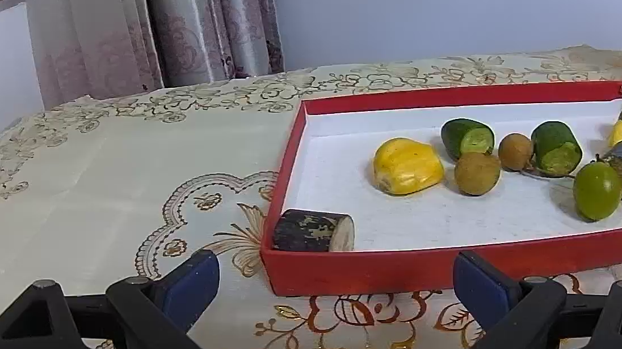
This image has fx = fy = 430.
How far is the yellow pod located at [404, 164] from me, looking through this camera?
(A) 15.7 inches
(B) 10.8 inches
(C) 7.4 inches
(B) 10.8 inches

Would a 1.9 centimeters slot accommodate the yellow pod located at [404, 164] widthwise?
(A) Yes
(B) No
(B) No

